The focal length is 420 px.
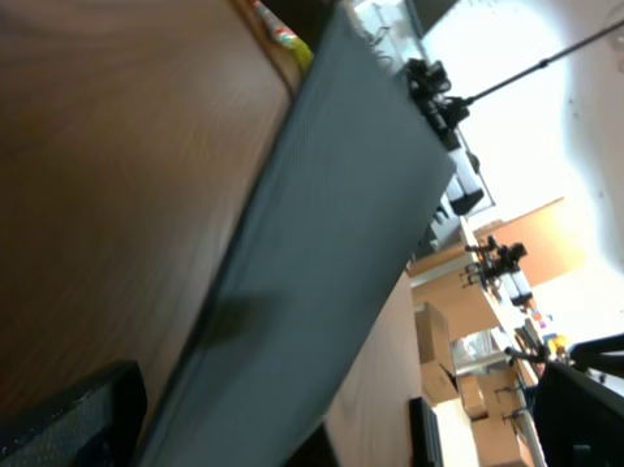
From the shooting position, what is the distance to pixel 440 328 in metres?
2.930

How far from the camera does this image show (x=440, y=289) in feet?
9.528

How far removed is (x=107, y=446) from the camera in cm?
8.6

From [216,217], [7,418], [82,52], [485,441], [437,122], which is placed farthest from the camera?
[485,441]

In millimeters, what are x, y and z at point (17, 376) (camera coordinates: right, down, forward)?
(-142, 69, 210)

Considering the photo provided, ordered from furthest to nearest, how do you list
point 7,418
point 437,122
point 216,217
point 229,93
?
point 437,122 → point 229,93 → point 216,217 → point 7,418

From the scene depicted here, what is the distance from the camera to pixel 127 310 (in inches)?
10.98

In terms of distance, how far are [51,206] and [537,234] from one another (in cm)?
374.3

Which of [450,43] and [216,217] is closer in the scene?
[216,217]

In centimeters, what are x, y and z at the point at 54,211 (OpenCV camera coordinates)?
(-15.5, -1.3, 26.3)

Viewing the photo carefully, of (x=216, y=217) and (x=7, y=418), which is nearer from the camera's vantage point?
(x=7, y=418)

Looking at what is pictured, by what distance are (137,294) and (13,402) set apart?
0.097 meters

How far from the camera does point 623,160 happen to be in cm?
343.3

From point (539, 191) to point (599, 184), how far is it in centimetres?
50.2

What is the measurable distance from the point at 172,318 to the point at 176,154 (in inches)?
6.23

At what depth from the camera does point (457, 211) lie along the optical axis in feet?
4.728

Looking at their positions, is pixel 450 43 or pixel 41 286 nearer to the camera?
pixel 41 286

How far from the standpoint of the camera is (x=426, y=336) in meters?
2.701

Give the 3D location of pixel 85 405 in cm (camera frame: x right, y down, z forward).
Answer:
(-4.0, 3.1, 7.8)

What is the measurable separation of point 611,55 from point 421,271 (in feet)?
7.643

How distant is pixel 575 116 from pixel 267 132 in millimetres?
3688

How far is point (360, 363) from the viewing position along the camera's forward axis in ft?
1.813

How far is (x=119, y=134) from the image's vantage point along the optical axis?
33.9cm
